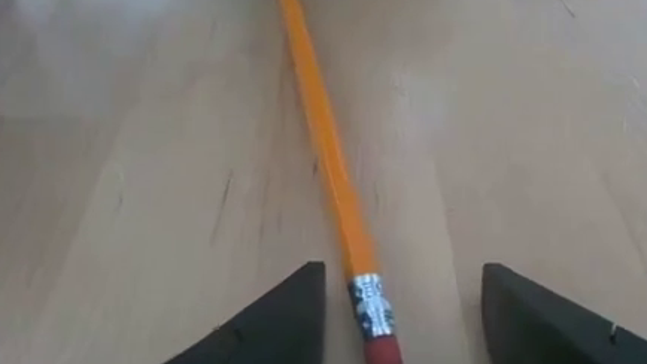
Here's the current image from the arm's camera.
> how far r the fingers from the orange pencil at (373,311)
10 mm.
